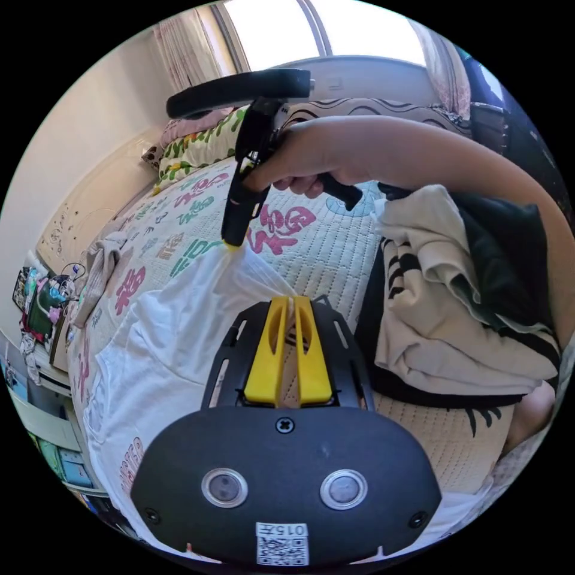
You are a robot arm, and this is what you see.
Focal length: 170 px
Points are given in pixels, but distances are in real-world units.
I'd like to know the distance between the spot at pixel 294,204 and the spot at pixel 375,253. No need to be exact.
My estimate is 18 cm.
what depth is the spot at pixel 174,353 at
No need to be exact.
That's 19 cm.
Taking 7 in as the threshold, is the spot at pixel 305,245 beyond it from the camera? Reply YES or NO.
YES
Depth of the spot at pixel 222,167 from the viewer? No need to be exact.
That's 63 cm.
